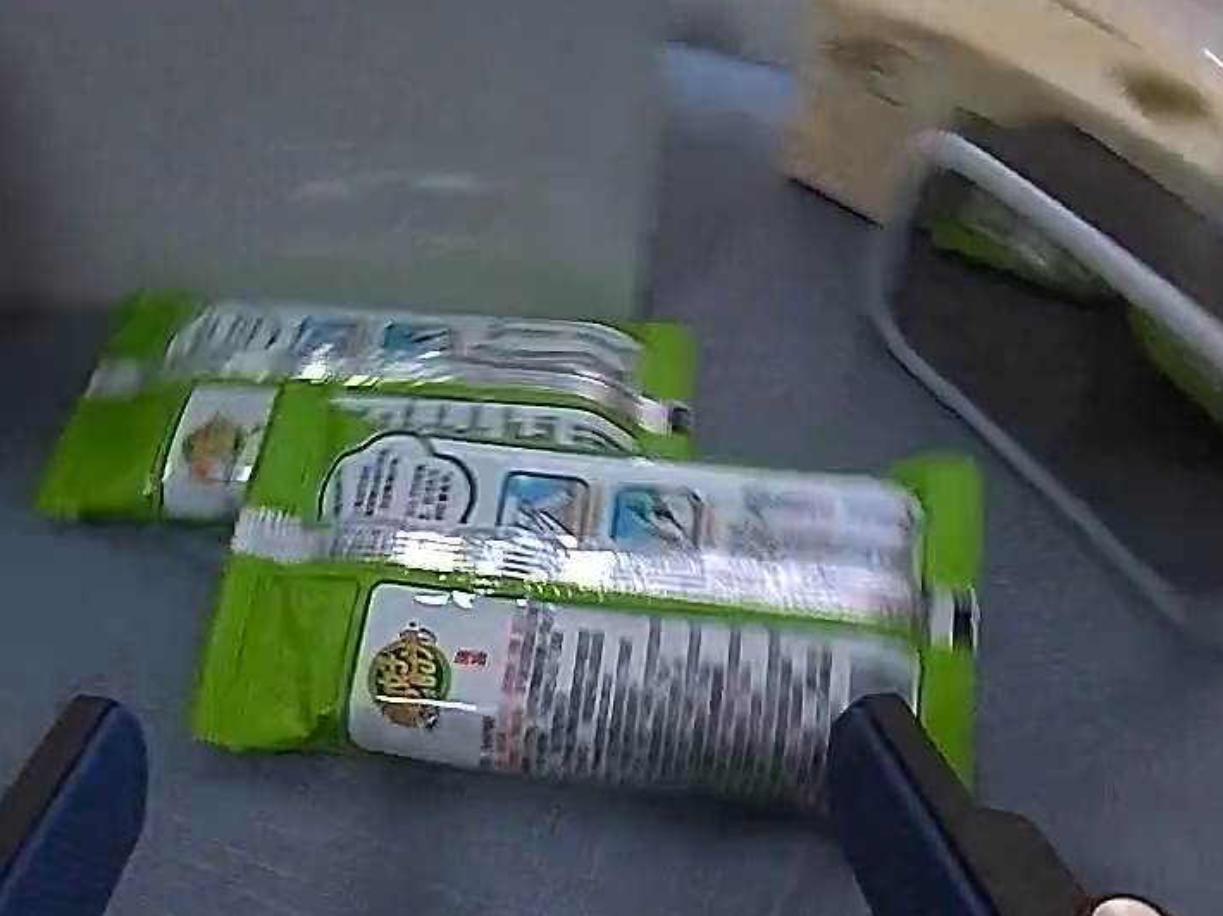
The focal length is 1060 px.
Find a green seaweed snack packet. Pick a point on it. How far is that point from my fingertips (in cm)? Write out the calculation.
Where the fingertips would meet: pixel (485, 721), depth ≈ 12.9 cm
Green seaweed snack packet: pixel (624, 620), depth ≈ 19.2 cm
Forward = object depth - fingertip depth = 19.2 - 12.9 = 6.3 cm
Right of the fingertips ≈ 2.6 cm
Down from the fingertips ≈ -0.1 cm
Straight-line distance = √(forward² + right² + down²) = √(6.3² + 2.6² + (-0.1)²) = 6.8 cm
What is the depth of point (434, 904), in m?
0.18
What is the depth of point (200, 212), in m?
0.27
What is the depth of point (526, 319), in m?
0.27
